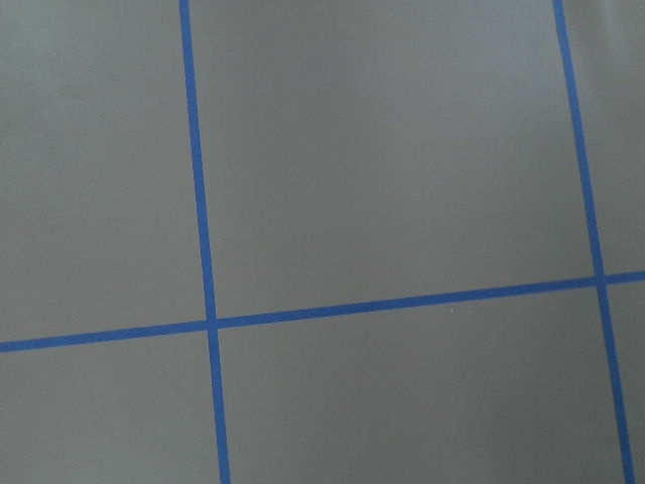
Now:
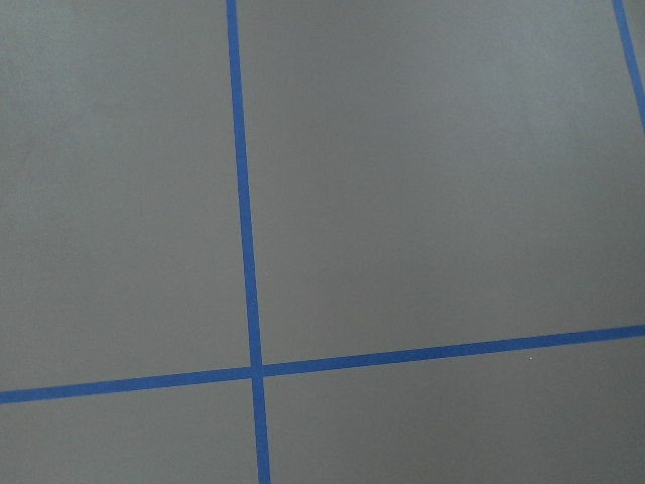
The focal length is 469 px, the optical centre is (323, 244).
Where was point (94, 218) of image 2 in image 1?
[65, 191]
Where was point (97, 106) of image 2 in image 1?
[63, 88]
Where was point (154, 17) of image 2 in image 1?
[112, 1]
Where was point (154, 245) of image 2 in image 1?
[119, 215]
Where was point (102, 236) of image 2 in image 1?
[73, 207]
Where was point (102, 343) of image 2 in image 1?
[78, 301]
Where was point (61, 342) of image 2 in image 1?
[43, 300]
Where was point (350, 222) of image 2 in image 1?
[294, 191]
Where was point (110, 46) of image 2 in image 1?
[73, 31]
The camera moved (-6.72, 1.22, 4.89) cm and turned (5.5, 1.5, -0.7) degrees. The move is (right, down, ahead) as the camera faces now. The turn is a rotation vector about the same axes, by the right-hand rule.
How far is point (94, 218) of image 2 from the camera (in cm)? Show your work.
Same point in image 1: (65, 191)
Lens distortion: small
Without the rotation = (65, 191) rotated by (-5.5, -1.5, 0.7) degrees = (51, 233)
Disparity in x = 51 - 94 = -43 px
Pixels from centre = 51 - 323 = -272 px
Depth = (focal length * move right - pixels from centre * move ahead) / disparity = (469 * (-6.72) - (-272) * 4.89) / (-43) = (-3151.68 - (-1330.08)) / (-43) = -1821.6 / (-43) = 42.4 cm
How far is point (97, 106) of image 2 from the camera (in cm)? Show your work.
Same point in image 1: (63, 88)
Lens distortion: small
Without the rotation = (63, 88) rotated by (-5.5, -1.5, 0.7) degrees = (56, 132)
Disparity in x = 56 - 97 = -41 px
Pixels from centre = 56 - 323 = -267 px
Depth = (focal length * move right - pixels from centre * move ahead) / disparity = (469 * (-6.72) - (-267) * 4.89) / (-41) = (-3151.68 - (-1305.63)) / (-41) = -1846.05 / (-41) = 45.0 cm
